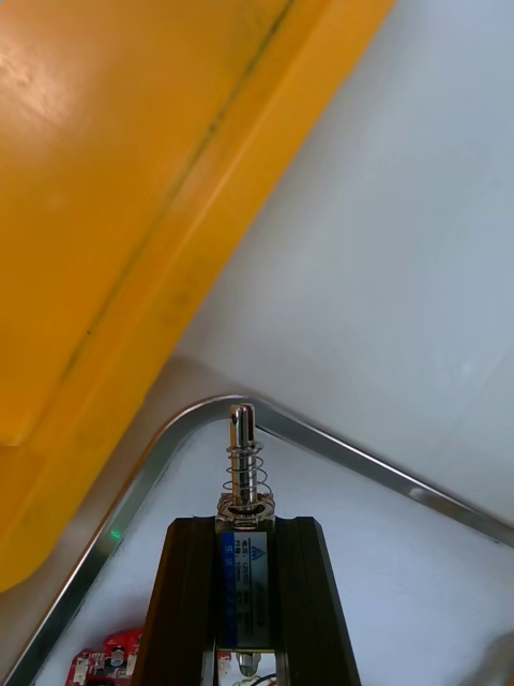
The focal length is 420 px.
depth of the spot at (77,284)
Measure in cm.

18.5 centimetres.

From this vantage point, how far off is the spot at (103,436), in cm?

13.8 centimetres.

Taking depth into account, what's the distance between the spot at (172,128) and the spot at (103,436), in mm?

129 millimetres.

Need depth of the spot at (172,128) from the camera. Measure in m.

0.178 metres.

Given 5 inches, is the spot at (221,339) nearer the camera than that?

Nope.

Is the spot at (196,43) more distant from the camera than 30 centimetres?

Nope.

